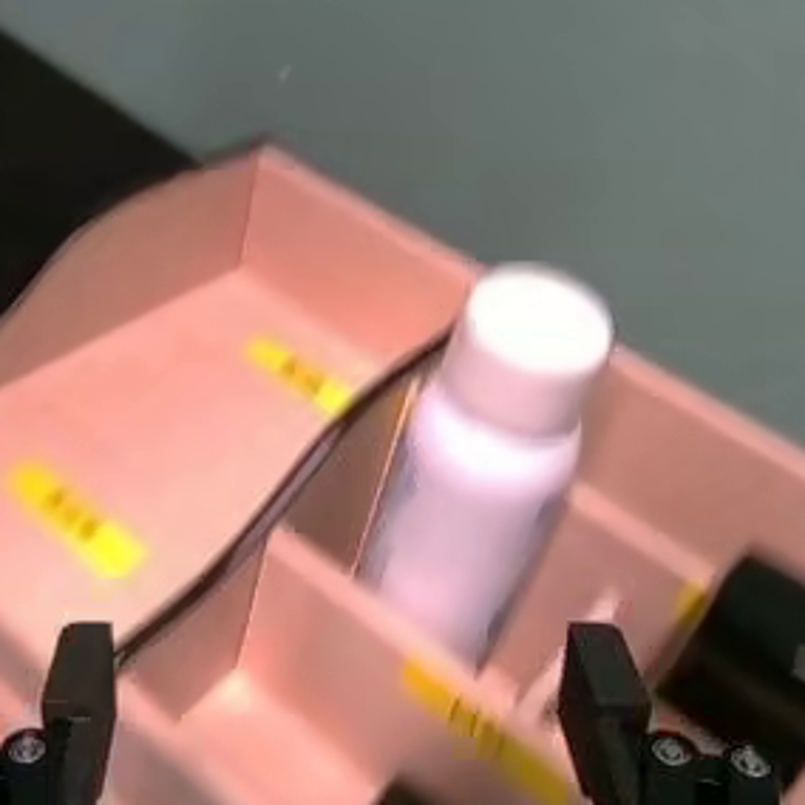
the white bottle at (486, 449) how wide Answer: Best guess: 4.1 cm.
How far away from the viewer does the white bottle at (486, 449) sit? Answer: The white bottle at (486, 449) sits about 26.0 cm away.
